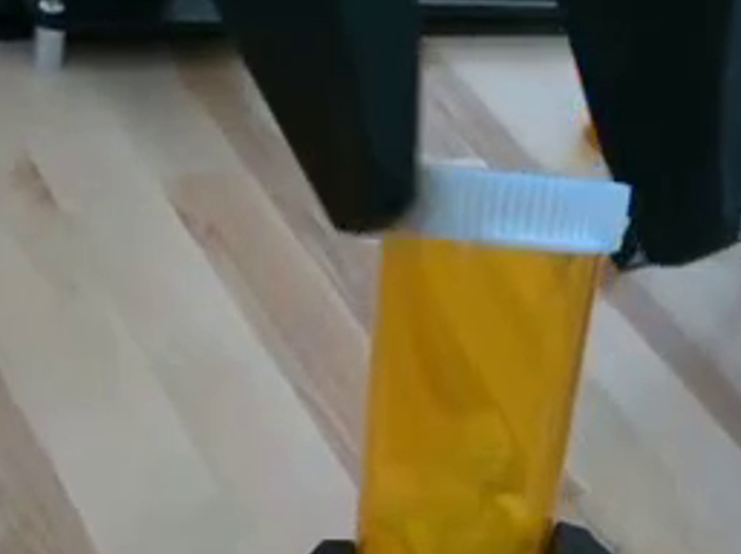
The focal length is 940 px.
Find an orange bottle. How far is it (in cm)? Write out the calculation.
Pixel: (474, 457)
Edge pixels: (368, 426), (559, 469)
Size in pixels = sqrt((559 - 368)^2 + (469 - 426)^2) = 196 px
Physical size ≈ 2.1 cm
Depth = focal length * physical size / size in pixels = 940 * 2.1 / 196 = 10.1 cm
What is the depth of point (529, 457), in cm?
9.8
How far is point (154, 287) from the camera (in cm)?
34.0
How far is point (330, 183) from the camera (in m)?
0.090
